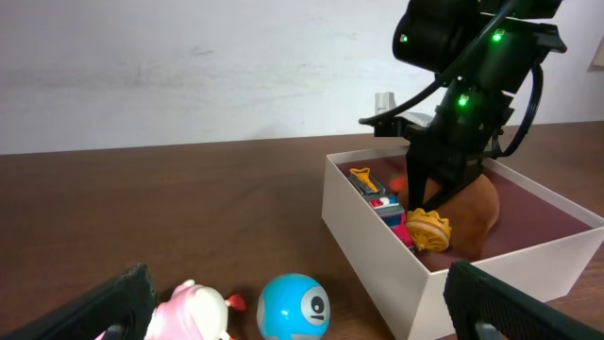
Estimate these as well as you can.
Two claims: the pink duck toy seen at x=190, y=317 is to the left of the yellow toy seen at x=428, y=227, or the pink duck toy seen at x=190, y=317 is to the right of the yellow toy seen at x=428, y=227, from the camera's view. Which direction appears in the true claim: right or left?
a. right b. left
=> b.
Sliding a ruler held flat across the picture from its bottom edge upward, which of the pink duck toy seen at x=190, y=317 or the yellow toy seen at x=428, y=227 does the ruler reach first?
a. the pink duck toy b. the yellow toy
=> a.
Would rotating the camera to the right push the yellow toy seen at x=428, y=227 further from the centre of view?
a. no b. yes
=> a.
If someone named the wrong side of the pink duck toy seen at x=190, y=317 for the brown plush from the camera's view, which side would the error say: left or right?
a. right b. left
=> b.
